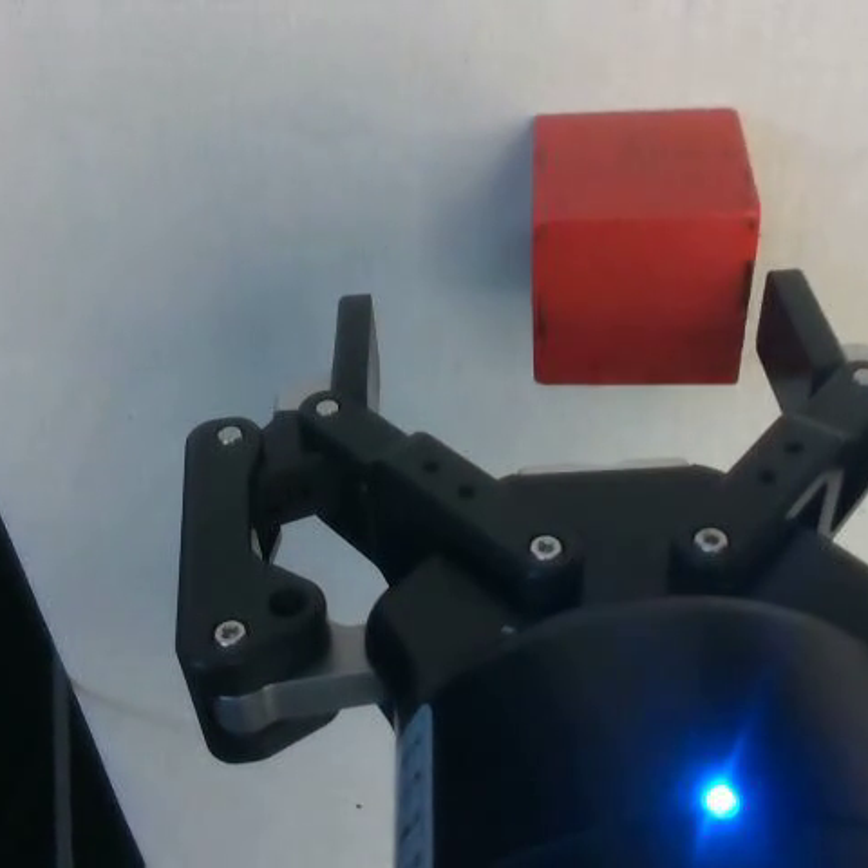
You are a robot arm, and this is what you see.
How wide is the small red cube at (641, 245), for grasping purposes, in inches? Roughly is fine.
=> 2 in.
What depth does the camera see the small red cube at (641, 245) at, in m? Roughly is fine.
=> 0.25 m.
